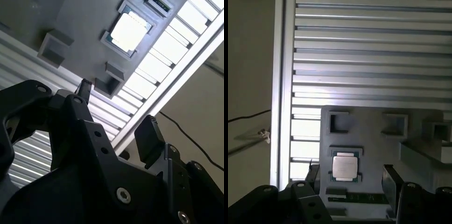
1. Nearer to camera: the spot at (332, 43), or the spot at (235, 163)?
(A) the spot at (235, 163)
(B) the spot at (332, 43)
B
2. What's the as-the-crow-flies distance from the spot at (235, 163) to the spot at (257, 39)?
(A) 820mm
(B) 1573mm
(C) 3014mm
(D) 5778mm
A
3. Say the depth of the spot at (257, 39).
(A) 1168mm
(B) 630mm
A
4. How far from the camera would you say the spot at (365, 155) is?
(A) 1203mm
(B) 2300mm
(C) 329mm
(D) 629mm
C
